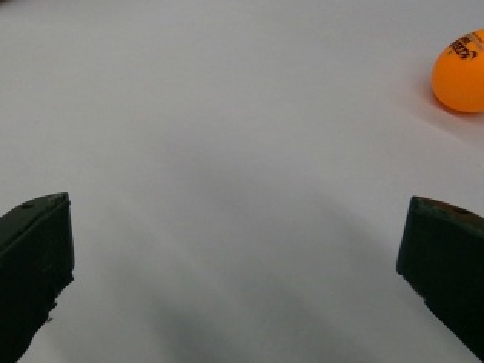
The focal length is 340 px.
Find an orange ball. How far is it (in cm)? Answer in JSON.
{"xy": [483, 68], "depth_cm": 15.4}
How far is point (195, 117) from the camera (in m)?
0.182
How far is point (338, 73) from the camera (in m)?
0.199
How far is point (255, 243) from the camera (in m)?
0.140
